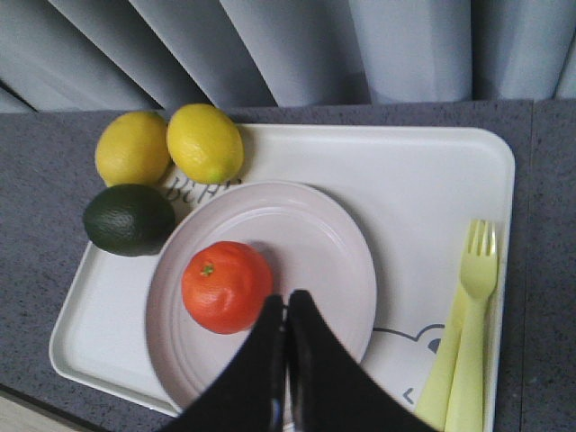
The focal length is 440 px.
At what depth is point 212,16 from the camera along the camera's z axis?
0.400 m

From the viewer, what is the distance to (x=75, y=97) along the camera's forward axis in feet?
1.700

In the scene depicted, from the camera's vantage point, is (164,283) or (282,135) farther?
(282,135)

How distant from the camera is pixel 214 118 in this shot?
15.22 inches

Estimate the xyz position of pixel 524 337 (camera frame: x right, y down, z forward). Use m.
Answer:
(0.156, 0.086, 0.291)

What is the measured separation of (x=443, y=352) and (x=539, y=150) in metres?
0.168

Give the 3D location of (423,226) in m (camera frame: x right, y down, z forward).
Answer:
(0.106, 0.016, 0.342)

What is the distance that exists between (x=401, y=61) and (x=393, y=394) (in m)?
0.249

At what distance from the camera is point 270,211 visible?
0.396 meters

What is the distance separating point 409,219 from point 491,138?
0.284ft

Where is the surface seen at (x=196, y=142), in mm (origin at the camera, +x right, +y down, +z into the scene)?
(-75, -53, 375)

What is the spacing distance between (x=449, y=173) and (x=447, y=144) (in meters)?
0.025

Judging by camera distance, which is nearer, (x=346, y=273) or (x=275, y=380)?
(x=275, y=380)

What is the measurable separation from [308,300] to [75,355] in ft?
1.233

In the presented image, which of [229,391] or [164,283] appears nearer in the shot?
[229,391]

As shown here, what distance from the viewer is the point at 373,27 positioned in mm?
334

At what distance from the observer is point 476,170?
1.127 ft

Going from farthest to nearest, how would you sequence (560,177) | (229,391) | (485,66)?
(485,66)
(560,177)
(229,391)

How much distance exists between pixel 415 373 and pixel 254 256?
138 mm

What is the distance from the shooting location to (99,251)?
1.468ft

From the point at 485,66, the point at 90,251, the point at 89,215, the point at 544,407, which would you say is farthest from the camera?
the point at 90,251

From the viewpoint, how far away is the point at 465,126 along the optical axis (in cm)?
36.4

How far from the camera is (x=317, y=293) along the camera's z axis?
35.1cm
